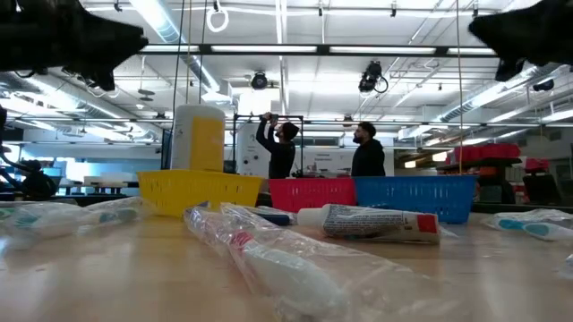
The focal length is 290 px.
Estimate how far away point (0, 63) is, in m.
0.360
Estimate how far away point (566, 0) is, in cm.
36.2
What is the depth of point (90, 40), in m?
0.360
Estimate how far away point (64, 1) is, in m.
0.390
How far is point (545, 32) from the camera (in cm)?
33.6
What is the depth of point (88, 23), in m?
0.373
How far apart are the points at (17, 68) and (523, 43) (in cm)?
63.5
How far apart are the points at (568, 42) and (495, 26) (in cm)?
7.9
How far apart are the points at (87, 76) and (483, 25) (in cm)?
55.8
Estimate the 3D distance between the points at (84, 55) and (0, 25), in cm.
8.6
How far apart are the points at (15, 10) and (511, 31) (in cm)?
64.1
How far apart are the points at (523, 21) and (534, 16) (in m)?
0.011
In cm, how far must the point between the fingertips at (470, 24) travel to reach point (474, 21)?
1.1
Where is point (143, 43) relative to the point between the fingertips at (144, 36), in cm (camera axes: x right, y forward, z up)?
-0.6, 0.9, -0.6
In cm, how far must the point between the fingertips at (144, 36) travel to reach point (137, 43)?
1.7
